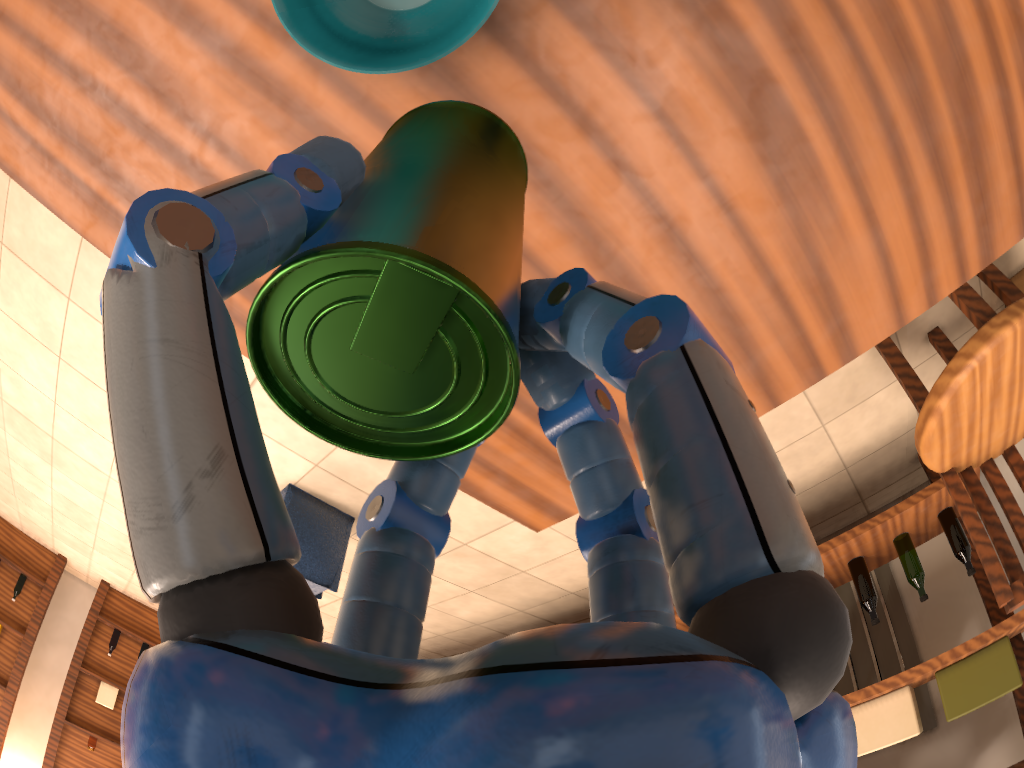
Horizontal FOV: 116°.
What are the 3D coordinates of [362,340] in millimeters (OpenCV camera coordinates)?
(-29, -8, 94)

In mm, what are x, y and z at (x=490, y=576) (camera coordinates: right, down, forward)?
(-113, 1009, 2515)

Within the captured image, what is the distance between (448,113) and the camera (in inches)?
5.70

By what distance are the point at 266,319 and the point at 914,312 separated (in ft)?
1.812

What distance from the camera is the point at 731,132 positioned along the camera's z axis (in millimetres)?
304

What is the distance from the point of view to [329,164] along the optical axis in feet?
0.298

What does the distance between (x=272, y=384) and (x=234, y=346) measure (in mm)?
52

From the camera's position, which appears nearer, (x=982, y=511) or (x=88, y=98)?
(x=88, y=98)

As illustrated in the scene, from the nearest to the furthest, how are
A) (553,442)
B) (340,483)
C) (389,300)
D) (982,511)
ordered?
(389,300) → (553,442) → (982,511) → (340,483)

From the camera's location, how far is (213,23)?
24.6cm

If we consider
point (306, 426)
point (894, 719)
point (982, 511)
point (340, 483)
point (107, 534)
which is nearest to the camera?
point (306, 426)

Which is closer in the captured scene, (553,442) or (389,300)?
(389,300)

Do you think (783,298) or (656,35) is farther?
(783,298)

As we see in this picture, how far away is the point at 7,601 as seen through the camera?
2.580 m

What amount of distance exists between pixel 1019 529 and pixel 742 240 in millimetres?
1454

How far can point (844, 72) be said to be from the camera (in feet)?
0.850

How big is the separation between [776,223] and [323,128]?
35.1cm

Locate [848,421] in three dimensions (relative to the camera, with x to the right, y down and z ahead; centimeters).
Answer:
(131.5, 14.7, 166.6)

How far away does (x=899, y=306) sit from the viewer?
392 mm

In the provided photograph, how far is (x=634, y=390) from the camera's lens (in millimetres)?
75

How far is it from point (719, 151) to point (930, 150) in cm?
20.2

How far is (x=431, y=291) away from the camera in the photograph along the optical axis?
86 mm

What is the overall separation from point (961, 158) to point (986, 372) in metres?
0.915
